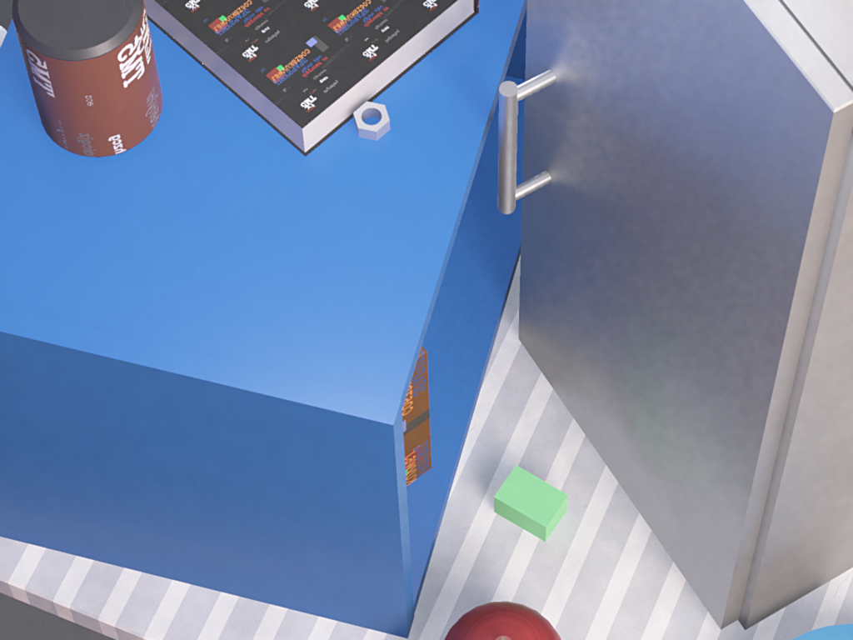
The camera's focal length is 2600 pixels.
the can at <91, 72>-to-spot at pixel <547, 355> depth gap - 34 cm
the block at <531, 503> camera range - 176 cm
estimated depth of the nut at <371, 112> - 155 cm
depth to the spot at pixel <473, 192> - 189 cm
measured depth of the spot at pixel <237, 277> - 150 cm
